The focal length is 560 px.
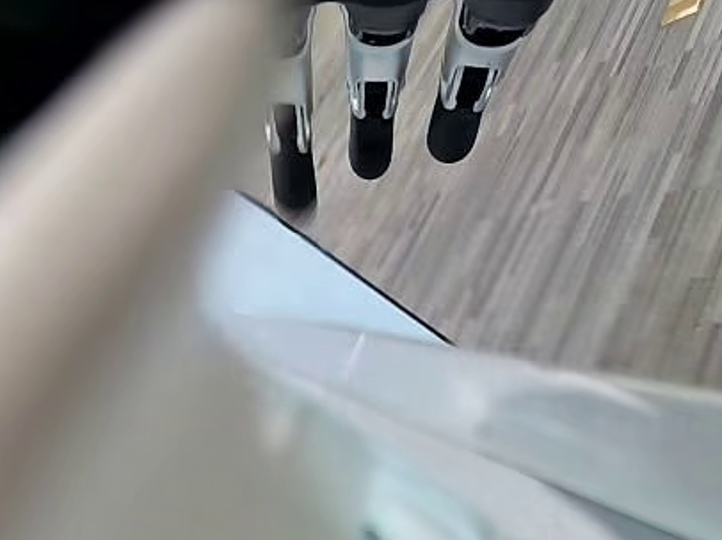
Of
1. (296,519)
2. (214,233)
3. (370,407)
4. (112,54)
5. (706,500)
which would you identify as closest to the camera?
(112,54)

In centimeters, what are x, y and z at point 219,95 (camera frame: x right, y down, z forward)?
(-1.7, -2.0, 6.5)

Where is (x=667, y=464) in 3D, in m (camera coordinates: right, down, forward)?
(0.072, 0.046, 0.136)

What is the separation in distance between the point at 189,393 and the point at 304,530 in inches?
3.95

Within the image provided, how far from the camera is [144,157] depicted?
60mm

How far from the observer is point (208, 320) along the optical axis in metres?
0.175

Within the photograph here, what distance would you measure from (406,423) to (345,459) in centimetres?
2.4

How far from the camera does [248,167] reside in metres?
0.080

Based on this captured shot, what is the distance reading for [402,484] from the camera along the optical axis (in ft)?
0.547

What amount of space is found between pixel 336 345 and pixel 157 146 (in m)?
0.130

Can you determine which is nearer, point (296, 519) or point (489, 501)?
point (489, 501)

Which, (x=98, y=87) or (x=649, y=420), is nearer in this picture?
(x=98, y=87)

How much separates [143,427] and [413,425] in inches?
5.02

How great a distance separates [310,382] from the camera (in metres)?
0.182

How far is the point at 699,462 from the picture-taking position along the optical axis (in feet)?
0.436

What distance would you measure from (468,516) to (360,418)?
0.147 feet

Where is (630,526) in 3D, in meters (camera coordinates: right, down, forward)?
(0.062, 0.060, 0.132)

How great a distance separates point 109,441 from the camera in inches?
8.90

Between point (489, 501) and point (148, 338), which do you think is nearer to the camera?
point (148, 338)

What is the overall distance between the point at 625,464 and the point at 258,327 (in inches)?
4.20

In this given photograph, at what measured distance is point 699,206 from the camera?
0.998 metres

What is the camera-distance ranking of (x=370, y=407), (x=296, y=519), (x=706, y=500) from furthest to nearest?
(x=296, y=519), (x=370, y=407), (x=706, y=500)

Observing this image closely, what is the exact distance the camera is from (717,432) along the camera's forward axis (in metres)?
0.133
